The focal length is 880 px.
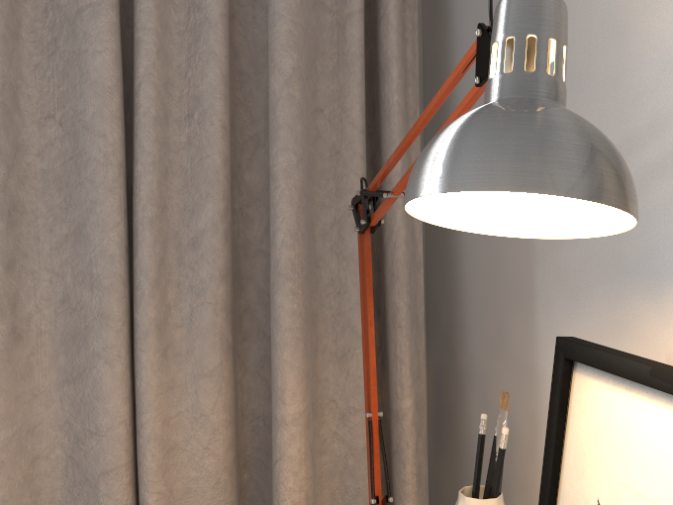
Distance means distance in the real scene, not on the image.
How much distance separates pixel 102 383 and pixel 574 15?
0.73 meters

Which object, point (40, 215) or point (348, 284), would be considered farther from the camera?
point (348, 284)

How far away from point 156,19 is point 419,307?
0.54 metres

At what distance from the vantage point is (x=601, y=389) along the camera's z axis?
783 mm

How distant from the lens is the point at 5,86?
109 centimetres

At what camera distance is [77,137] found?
114 cm

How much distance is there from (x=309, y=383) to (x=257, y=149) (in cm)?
34

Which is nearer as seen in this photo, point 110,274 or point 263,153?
point 110,274

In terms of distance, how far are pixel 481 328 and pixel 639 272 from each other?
38 centimetres

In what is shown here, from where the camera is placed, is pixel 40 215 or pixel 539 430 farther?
pixel 40 215

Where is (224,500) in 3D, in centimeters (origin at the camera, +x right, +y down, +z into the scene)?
(-15, 34, 121)

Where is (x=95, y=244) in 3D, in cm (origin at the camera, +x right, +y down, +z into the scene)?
(-32, -1, 114)

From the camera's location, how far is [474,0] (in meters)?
1.20

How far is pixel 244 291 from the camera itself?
1.27 metres

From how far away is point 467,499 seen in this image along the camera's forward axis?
1.01 metres

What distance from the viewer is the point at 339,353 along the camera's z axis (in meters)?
1.24

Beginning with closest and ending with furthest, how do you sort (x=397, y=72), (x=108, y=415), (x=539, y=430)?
1. (x=539, y=430)
2. (x=108, y=415)
3. (x=397, y=72)

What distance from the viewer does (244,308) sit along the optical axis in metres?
1.27

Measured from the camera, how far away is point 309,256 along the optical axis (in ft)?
3.96

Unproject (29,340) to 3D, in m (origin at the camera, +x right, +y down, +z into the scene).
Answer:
(-0.40, 0.12, 1.14)

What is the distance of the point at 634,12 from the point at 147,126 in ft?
2.03

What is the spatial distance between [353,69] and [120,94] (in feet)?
1.07

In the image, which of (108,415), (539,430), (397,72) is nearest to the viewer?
(539,430)
